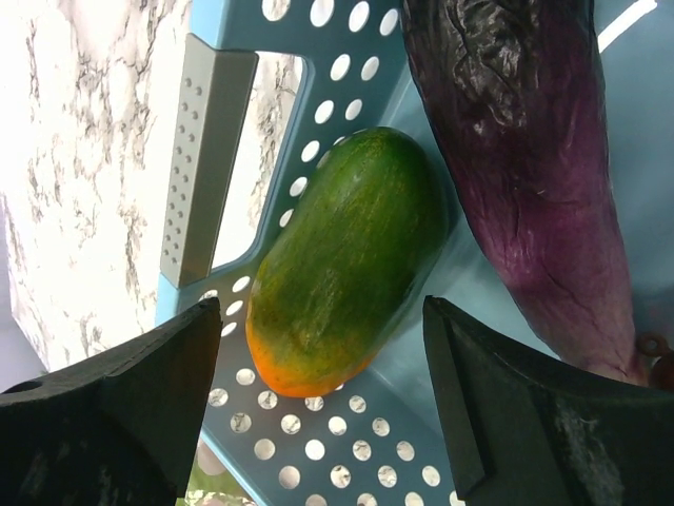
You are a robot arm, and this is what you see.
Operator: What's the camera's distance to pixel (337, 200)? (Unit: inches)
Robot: 4.7 inches
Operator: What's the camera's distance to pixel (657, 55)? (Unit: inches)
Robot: 4.2 inches
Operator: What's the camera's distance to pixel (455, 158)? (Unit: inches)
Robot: 4.3 inches
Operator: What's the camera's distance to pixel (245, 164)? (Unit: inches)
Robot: 8.8 inches
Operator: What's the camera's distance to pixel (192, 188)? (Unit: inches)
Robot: 4.5 inches
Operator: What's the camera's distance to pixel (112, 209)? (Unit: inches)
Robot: 13.2 inches
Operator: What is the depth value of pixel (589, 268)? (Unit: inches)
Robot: 4.0 inches
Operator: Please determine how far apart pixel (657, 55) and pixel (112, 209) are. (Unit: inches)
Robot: 13.9 inches
